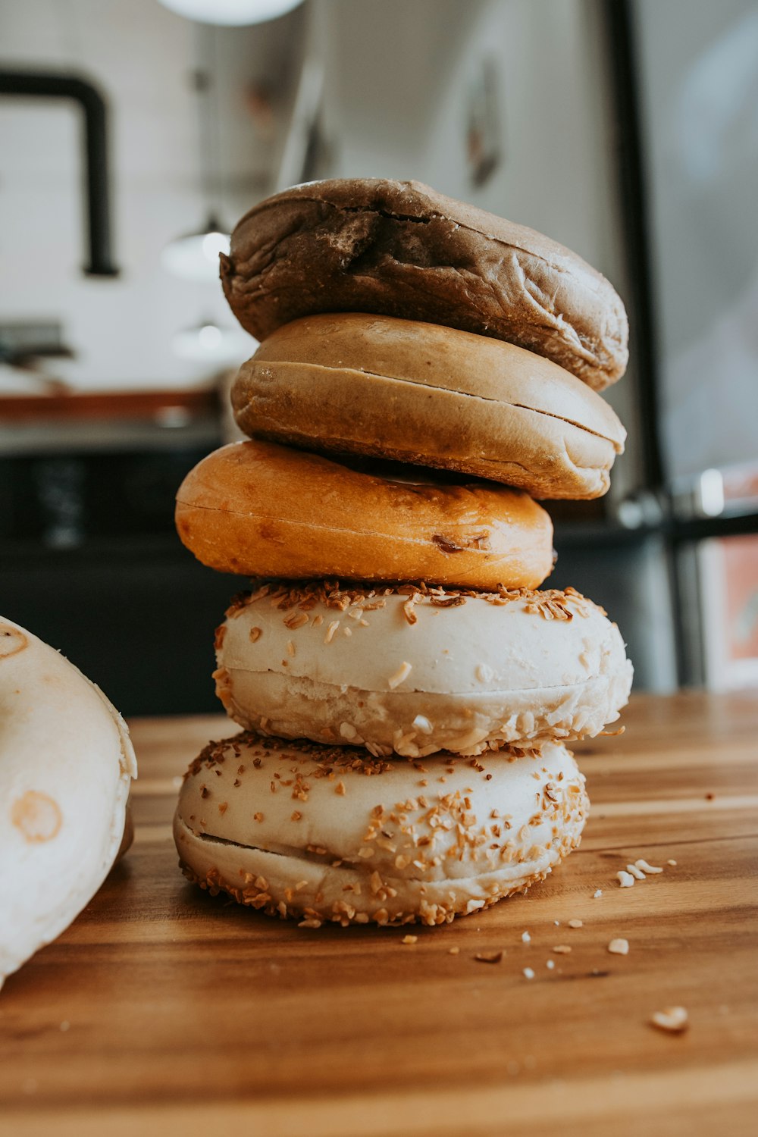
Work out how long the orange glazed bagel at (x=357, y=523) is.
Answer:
10.3 cm.
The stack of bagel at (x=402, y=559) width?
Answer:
11.3 cm.
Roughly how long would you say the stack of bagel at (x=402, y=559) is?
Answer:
19.5 cm.
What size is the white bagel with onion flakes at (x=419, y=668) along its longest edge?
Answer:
10.9 cm.
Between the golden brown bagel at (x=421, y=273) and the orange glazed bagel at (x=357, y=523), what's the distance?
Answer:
6.7 cm.
